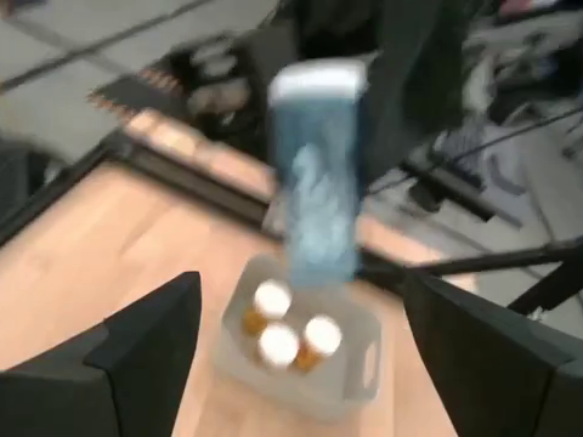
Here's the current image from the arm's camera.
Question: Aligning with the bottle @ (316, 182). Lateral correction? Vertical correction? Report lengths in millimeters.
Answer: 3 mm to the right, then 27 mm up

Question: What's the camera depth reading for the bottle @ (316, 182)? Report lengths in millimeters.
Answer: roughly 115 mm

